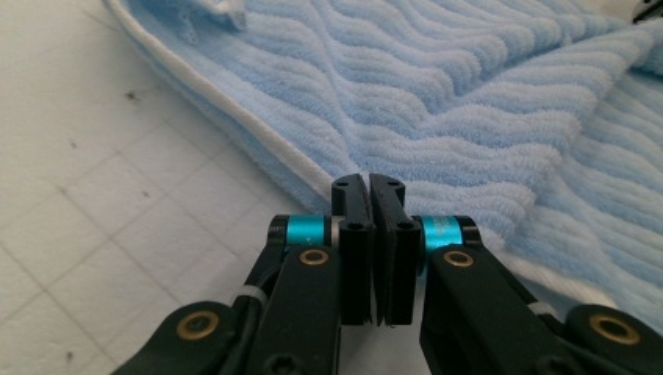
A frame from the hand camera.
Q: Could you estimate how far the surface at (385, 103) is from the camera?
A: 129 mm
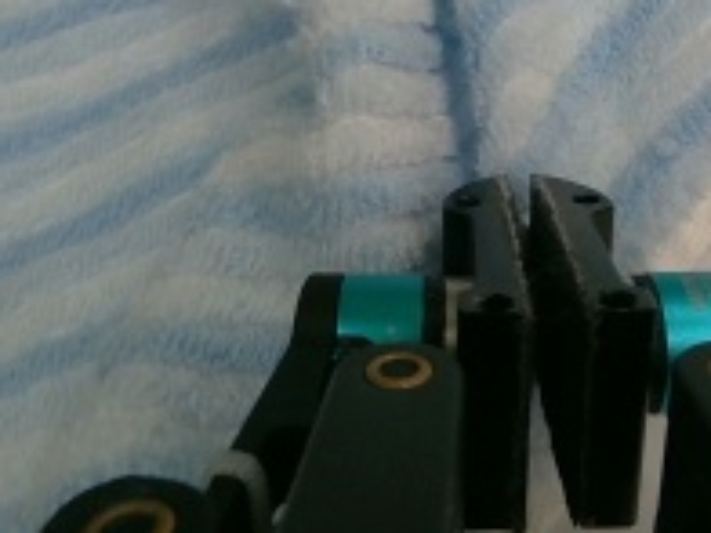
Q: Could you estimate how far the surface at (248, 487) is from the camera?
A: 64 mm
